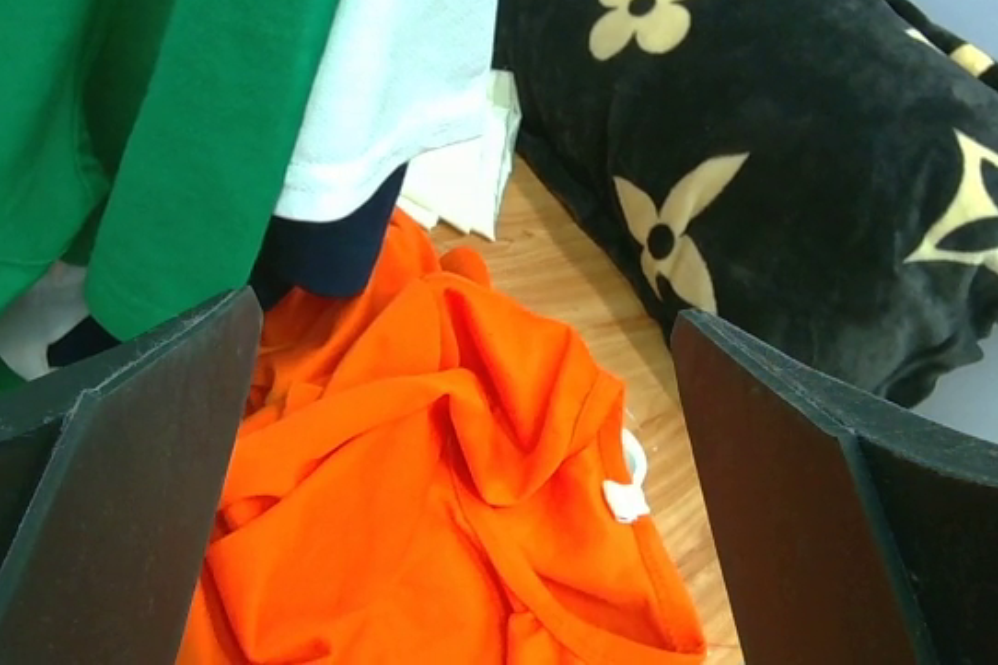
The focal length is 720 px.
Operator: Which way, left or right, should the robot turn its wrist to bring the t-shirt at pixel [115, 0] to the middle of the picture?
Robot: Left
Operator: Which vertical rule-of-thirds line is the t-shirt at pixel [115, 0] nearer to: left or right?
Robot: Left
